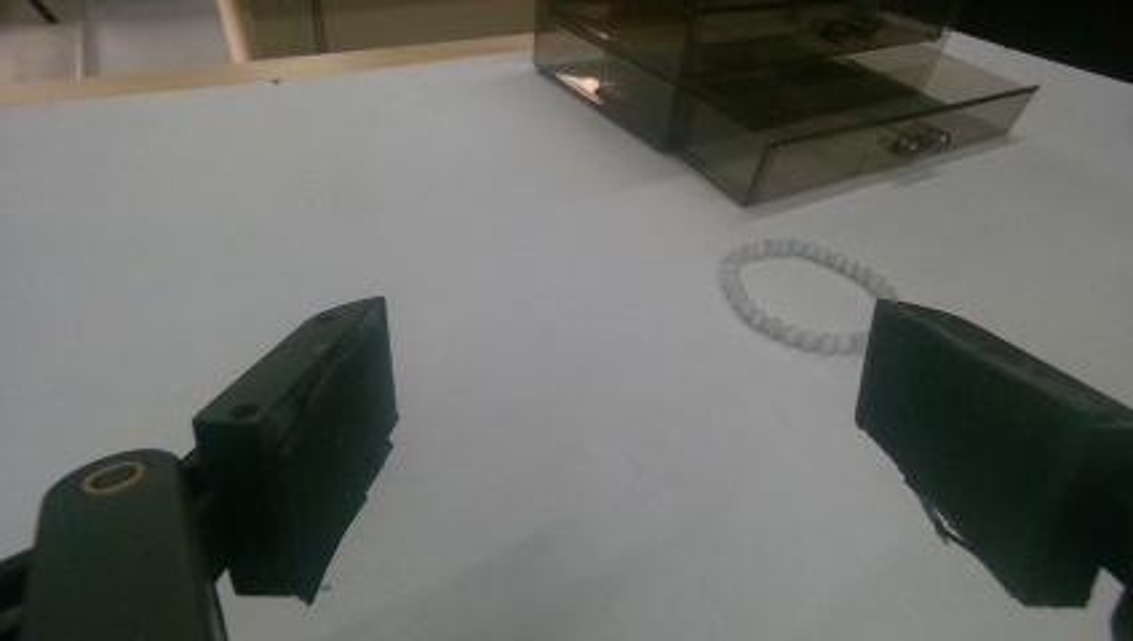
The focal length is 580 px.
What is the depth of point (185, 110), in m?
0.295
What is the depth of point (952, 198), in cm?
28.8
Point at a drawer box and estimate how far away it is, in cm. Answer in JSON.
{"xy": [749, 52], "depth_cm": 28.5}
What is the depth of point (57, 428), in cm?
14.7
